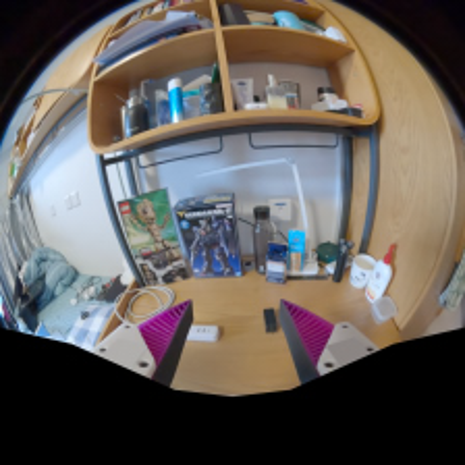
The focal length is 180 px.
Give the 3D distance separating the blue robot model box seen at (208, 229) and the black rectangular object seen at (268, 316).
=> Best guess: 32.4 cm.
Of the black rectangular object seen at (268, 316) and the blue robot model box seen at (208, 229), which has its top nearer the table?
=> It's the black rectangular object.
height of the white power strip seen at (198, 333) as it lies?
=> It's 3.0 cm tall.
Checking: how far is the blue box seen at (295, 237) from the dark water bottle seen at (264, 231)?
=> Just about 10.6 cm.
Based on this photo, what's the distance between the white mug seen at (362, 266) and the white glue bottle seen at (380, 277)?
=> It comes to 9.3 cm.
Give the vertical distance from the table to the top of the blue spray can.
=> Its top is 66.5 cm up.
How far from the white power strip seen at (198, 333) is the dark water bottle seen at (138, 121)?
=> About 60.6 cm apart.
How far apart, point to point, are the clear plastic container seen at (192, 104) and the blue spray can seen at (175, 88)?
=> 7.5 cm or so.
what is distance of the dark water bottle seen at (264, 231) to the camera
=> It's 60.0 cm away.
